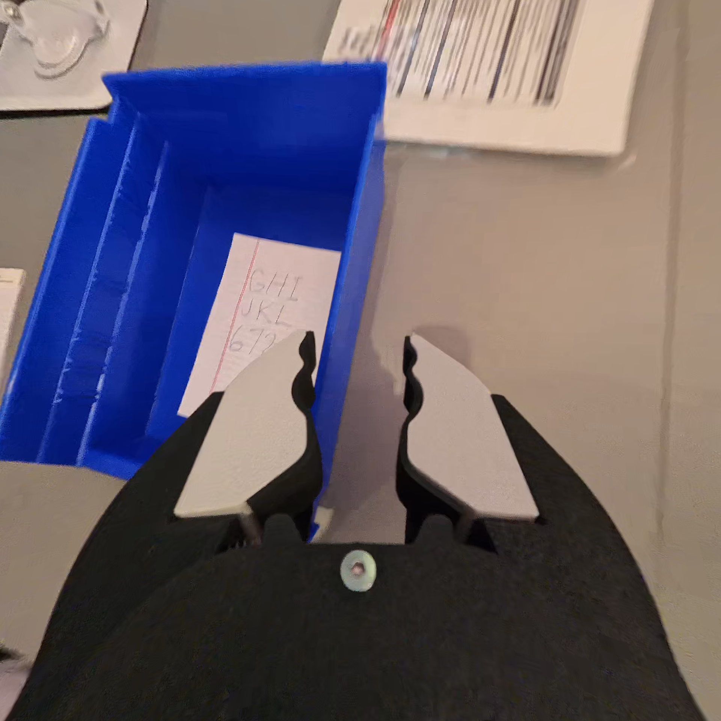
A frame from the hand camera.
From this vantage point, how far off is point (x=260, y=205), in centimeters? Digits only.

29.6

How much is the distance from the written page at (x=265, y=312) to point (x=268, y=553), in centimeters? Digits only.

25.3

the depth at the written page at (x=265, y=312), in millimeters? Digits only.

280

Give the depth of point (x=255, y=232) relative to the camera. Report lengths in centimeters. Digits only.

29.3

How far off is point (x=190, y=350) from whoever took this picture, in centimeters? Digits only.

29.1

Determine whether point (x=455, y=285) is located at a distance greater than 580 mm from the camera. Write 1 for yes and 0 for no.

0

